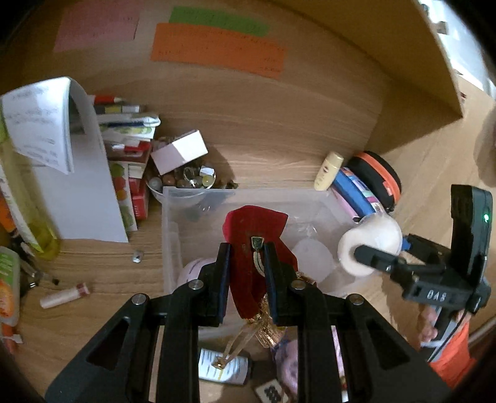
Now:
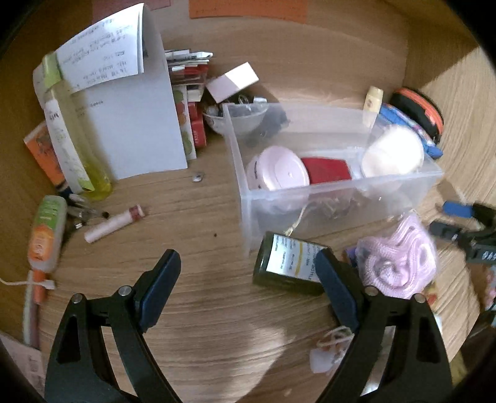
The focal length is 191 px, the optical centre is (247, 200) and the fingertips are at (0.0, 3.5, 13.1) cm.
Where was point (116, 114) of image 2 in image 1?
[57, 182]
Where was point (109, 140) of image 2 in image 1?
[54, 201]
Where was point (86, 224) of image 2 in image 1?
[39, 284]
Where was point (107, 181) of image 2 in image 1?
[53, 239]
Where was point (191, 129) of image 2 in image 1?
[132, 204]
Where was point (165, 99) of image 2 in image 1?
[101, 180]
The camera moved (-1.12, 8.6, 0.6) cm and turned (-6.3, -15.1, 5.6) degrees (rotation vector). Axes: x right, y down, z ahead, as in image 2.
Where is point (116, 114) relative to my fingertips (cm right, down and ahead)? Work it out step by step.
Match in image 1: (57, 182)
Lens distortion: too large to triangulate
Estimated depth ≈ 17.2 cm
Right of the camera ≈ -15.8 cm
Down from the camera ≈ -10.3 cm
From the fingertips = (right, down, depth) - fingertips = (-15.8, -10.3, 17.2) - (0.0, 3.5, 13.1) = (-15.8, -13.8, 4.1) cm
Is that point where the fingertips would close? no
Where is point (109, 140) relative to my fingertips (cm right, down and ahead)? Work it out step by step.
Match in image 1: (54, 201)
Lens distortion: too large to triangulate
Estimated depth ≈ 19.3 cm
Right of the camera ≈ -18.1 cm
Down from the camera ≈ -7.9 cm
From the fingertips = (right, down, depth) - fingertips = (-18.1, -7.9, 19.3) - (0.0, 3.5, 13.1) = (-18.1, -11.4, 6.2) cm
Is that point where the fingertips would close? no
